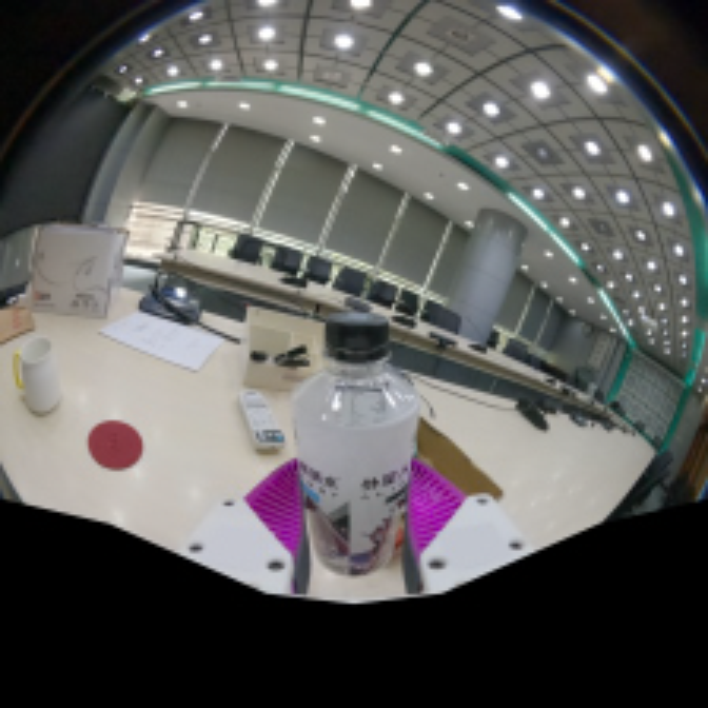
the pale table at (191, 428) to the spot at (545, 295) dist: 400 inches
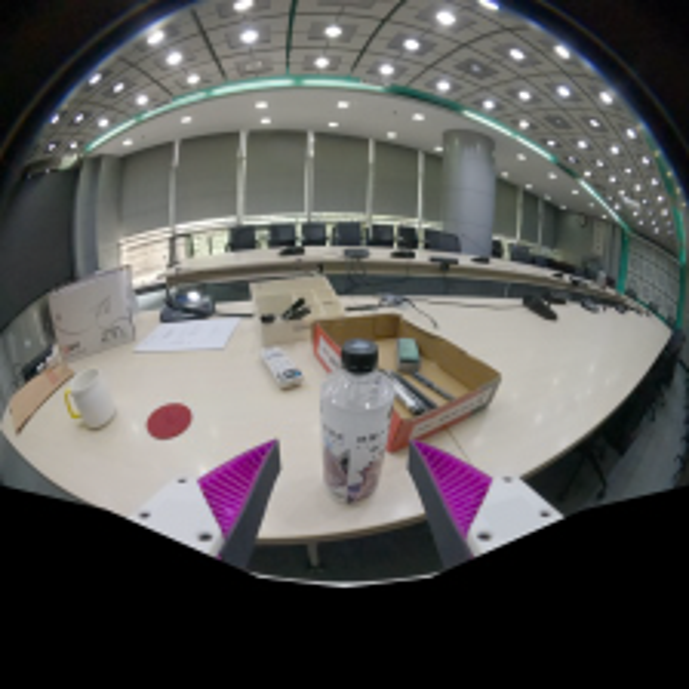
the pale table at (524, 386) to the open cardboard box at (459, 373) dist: 7 inches
